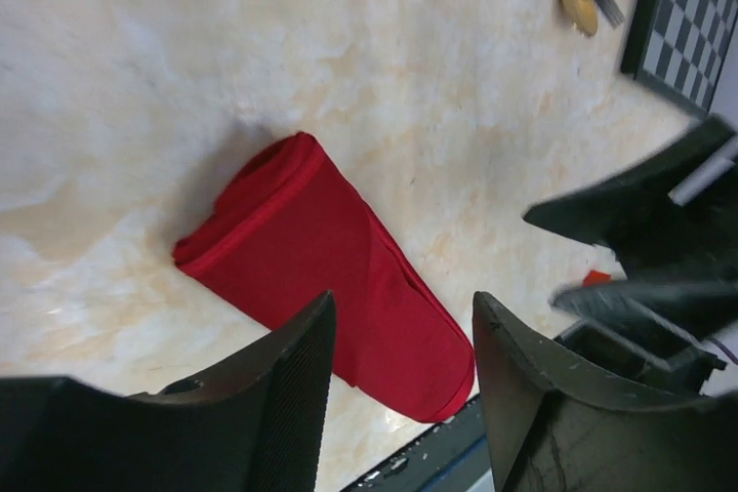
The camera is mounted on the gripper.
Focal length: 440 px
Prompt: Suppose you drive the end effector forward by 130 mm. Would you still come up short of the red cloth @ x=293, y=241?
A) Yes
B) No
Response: B)

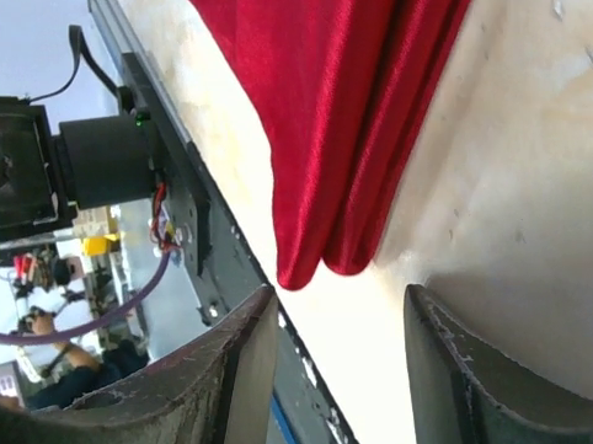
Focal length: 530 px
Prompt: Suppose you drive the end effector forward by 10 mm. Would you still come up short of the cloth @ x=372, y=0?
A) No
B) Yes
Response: B)

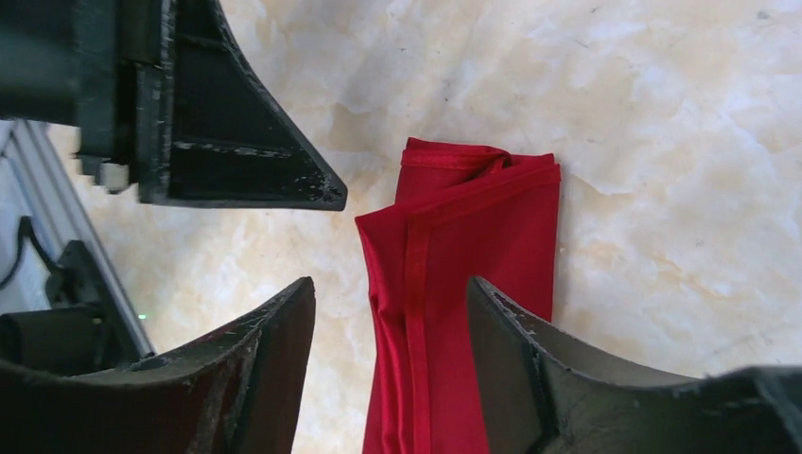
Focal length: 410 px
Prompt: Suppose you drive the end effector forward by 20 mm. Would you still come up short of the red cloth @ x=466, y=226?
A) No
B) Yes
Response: B)

